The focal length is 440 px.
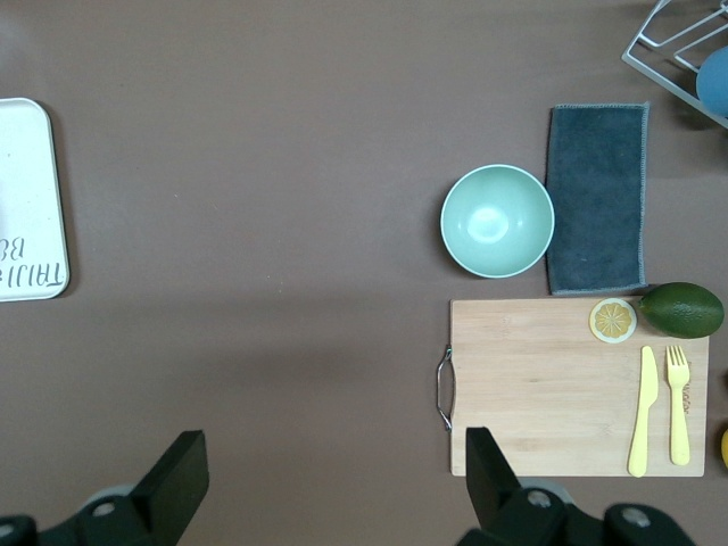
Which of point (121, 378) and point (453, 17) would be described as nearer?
point (453, 17)

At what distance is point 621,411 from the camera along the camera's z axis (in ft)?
1.874

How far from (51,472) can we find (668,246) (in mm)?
894

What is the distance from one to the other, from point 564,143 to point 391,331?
327 millimetres

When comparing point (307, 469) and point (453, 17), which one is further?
point (307, 469)

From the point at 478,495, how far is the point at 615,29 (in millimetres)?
626

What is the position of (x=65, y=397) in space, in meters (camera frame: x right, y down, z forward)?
(-0.421, 0.171, 0.608)

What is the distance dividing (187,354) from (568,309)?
1.672ft

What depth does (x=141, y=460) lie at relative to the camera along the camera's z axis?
610 millimetres

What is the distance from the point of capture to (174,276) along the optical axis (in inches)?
23.26

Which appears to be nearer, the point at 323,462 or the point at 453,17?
the point at 453,17

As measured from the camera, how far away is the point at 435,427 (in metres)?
0.590

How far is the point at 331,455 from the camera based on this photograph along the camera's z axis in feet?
1.966

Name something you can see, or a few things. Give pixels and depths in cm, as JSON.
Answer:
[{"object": "tray", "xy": [27, 192], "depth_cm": 58.9}, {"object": "cutting board", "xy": [547, 387], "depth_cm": 57.2}]

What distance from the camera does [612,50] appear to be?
0.549 m

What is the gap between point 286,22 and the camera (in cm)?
56.2

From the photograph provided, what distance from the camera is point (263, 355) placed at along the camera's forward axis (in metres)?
0.593

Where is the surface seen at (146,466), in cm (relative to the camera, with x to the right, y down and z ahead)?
(-30.9, 26.9, 61.1)
